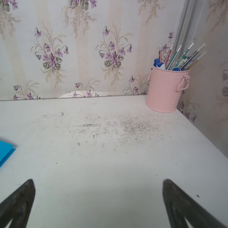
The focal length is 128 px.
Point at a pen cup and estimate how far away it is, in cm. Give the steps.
Pixel: (166, 88)
Opposite edges: (165, 112), (169, 70)
Size in the image = √((169 - 165)² + (112 - 70)²) = 42 px
Actual size ≈ 11.7 cm
Distance from the camera = focal length · actual size / size in the image = 128 · 11.7 / 42 = 35.7 cm
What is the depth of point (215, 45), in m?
0.324
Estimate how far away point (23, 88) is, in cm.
51.1
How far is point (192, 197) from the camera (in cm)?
20.0
